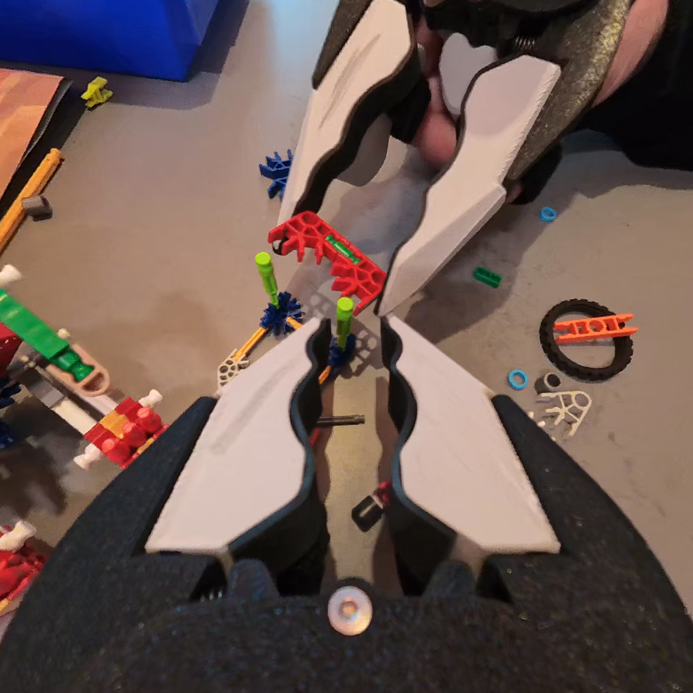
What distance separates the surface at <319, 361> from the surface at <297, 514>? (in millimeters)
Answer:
Approx. 65 millimeters
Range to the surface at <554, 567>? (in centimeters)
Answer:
Approx. 5.8 centimeters
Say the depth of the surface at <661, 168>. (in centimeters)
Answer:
Approx. 25.9 centimeters
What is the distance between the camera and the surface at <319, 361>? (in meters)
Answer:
Approx. 0.128 meters
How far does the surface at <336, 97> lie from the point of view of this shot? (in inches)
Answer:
Approx. 6.1 inches
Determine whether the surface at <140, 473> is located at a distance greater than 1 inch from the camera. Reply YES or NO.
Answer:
YES
